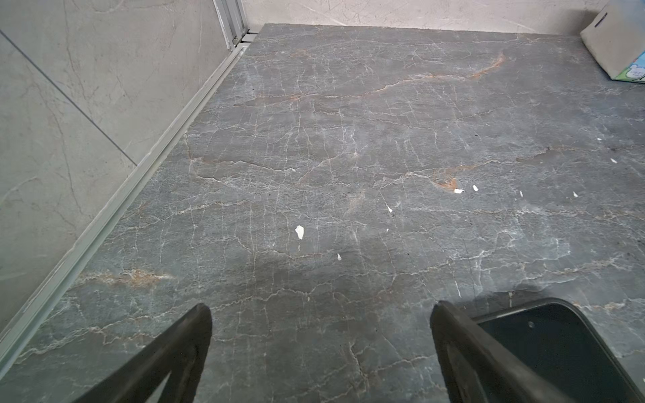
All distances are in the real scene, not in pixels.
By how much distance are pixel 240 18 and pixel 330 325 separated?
0.461 meters

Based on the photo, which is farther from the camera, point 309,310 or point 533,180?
point 533,180

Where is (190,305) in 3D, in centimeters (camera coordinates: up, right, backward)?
(-7.0, -8.5, -14.6)

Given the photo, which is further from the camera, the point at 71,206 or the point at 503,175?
the point at 71,206

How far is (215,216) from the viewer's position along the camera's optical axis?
18.1 centimetres

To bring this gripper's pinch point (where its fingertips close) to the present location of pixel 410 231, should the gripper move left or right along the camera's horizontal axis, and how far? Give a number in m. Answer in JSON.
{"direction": "right", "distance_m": 0.066}

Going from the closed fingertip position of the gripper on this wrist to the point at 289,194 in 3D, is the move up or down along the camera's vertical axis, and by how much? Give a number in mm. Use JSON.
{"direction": "up", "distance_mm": 48}

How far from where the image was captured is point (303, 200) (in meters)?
0.185

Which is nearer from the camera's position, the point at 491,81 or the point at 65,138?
the point at 65,138

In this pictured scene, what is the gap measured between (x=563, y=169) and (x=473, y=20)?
10.26 inches

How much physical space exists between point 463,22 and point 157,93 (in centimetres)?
44.0

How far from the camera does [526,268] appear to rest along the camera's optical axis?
148mm

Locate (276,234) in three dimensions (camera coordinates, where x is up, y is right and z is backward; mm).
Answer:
(-30, -34, -170)

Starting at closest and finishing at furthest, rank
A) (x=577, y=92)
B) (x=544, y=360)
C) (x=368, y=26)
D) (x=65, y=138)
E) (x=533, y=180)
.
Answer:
(x=544, y=360) < (x=533, y=180) < (x=65, y=138) < (x=577, y=92) < (x=368, y=26)

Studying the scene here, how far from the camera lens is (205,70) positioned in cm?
36.6

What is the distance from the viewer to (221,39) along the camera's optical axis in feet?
1.288

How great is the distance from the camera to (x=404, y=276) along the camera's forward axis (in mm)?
150

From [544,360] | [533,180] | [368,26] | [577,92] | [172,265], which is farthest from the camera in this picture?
[368,26]

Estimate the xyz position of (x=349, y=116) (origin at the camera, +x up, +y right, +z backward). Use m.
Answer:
(0.074, 0.029, -0.237)

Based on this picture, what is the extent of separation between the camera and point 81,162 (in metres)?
0.224

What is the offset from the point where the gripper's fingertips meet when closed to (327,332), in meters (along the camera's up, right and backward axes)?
(-0.028, 0.004, -0.040)

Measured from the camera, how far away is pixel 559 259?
0.492 feet

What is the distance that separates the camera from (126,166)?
265 millimetres

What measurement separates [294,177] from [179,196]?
0.326 feet

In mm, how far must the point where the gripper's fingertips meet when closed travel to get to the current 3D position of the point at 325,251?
68

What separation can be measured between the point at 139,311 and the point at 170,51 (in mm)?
305

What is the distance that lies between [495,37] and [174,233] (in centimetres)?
43.9
